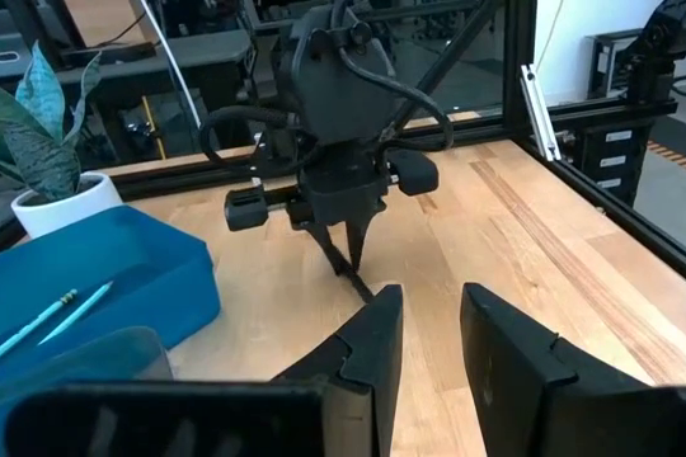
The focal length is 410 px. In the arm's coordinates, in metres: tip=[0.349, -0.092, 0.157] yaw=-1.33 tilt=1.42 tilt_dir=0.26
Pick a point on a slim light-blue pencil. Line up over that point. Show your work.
Slim light-blue pencil: pixel (9, 343)
Spot straight below the gripper: below the image
Offset right in the image ≈ -0.363 m
Offset up in the image ≈ 0.175 m
Image right, in the arm's axes = (cos(yaw), sin(yaw)) = (cos(-1.33), sin(-1.33)) = (0.238, -0.971)
Image up, in the arm's axes = (-sin(yaw), cos(yaw)) = (0.971, 0.238)
Move = offset right · image right + offset up · image up = -0.363 · (0.238, -0.971) + 0.175 · (0.971, 0.238) = (0.084, 0.394) m
Goal = tip + move = (0.349, -0.092) + (0.084, 0.394) = (0.433, 0.302) m
Length of the move = √(0.084² + 0.394²) = 0.403 m
Lined up to begin with (within 0.02 m)? 0.403 ≥ 0.02, so no
